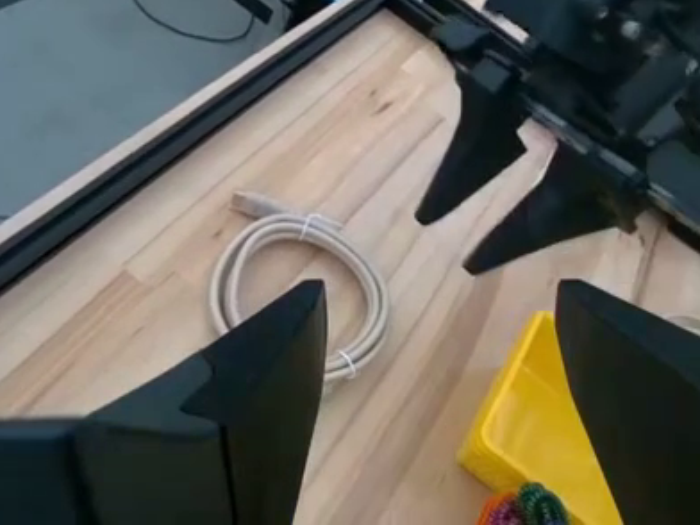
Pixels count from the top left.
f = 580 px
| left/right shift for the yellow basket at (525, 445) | 3.3 in right |
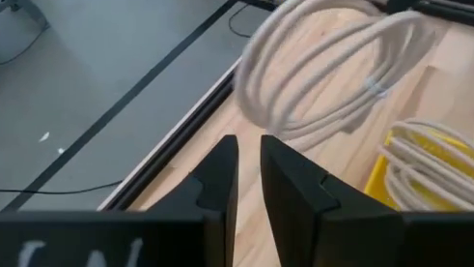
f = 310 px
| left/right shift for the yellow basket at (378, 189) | 6.5 in right |
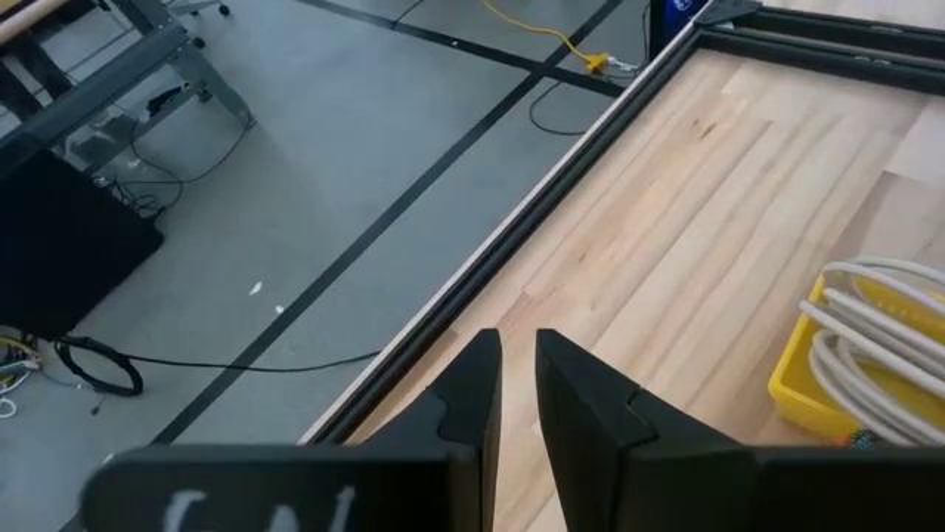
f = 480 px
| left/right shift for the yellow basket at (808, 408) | 8.3 in right |
